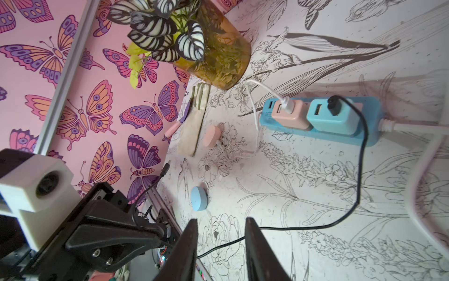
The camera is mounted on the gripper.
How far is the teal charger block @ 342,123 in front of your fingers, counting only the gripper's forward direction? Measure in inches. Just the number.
3.4
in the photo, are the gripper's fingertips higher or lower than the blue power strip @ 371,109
lower
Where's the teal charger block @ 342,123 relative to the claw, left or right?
right
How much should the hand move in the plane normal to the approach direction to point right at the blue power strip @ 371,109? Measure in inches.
6.6 right, 1.4 up
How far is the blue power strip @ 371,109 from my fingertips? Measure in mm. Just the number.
203
